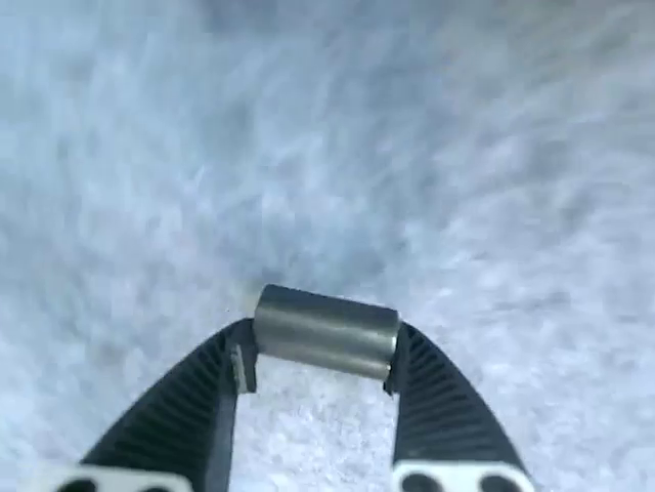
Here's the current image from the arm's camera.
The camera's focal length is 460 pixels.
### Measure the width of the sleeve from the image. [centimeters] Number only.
1.8

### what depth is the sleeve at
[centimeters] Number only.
11.4

